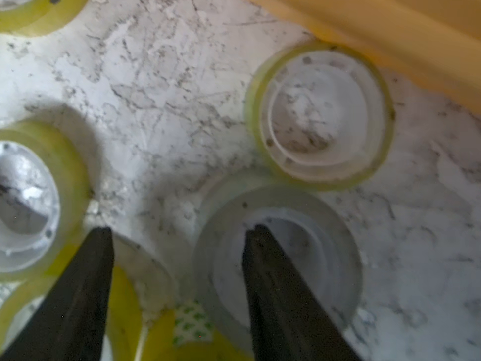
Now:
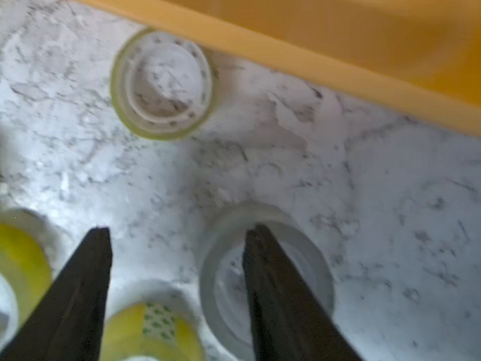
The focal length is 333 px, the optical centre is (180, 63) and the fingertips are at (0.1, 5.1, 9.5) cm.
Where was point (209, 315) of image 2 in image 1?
out of view
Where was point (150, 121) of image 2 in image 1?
[288, 157]
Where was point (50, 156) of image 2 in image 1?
[152, 177]
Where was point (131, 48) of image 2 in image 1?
[279, 69]
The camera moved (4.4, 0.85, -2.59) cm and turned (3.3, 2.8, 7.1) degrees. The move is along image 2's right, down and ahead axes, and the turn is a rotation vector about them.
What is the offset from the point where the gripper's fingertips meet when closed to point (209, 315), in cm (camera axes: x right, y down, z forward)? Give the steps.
Match in image 1: out of view, so can't triangulate
Depth ≈ 12.7 cm
Right of the camera ≈ 1.1 cm
Down from the camera ≈ 9.0 cm
From the fingertips = (right, down, depth) − fingertips = (1.1, 9.0, 12.7) − (0.1, 5.1, 9.5) = (1.0, 3.9, 3.2) cm
Between the fingers? no
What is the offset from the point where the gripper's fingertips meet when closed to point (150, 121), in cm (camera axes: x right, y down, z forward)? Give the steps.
Match in image 1: (288, 157)
Lens distortion: small
Corrected for the turn = (288, 157) rotated by (-3.3, -2.8, -7.1) degrees = (284, 163)
Disparity in x = 284 − 150 = 134 px
Pixels from centre = 284 − 180 = 104 px
Depth = (focal length × move right − pixels from centre × move ahead) / disparity = (333 × 4.4 − 104 × (-2.59)) / 134 = (1465.2 − (-269.36)) / 134 = 1734.56 / 134 = 12.9 cm
Right of the camera ≈ -1.2 cm
Down from the camera ≈ 2.1 cm
From the fingertips = (right, down, depth) − fingertips = (-1.2, 2.1, 12.9) − (0.1, 5.1, 9.5) = (-1.3, -3.0, 3.4) cm
Between the fingers? no
